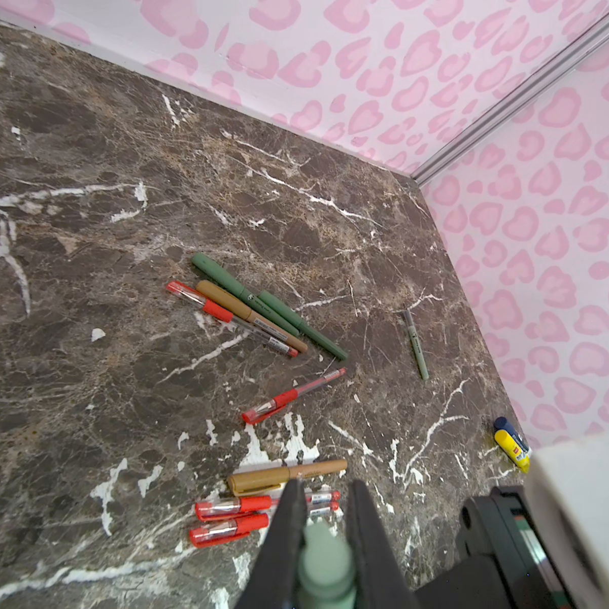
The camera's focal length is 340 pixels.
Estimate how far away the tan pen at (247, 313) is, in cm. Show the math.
Real span ≈ 13.5 cm
Edges: (198, 282), (305, 350)
Apparent span = √((305 - 198)² + (350 - 282)²) = 127 px
Depth = focal length · real span / apparent span = 340 · 13.5 / 127 = 36.1 cm
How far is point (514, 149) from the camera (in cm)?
75.7
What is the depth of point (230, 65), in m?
0.462
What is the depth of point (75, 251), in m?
0.277
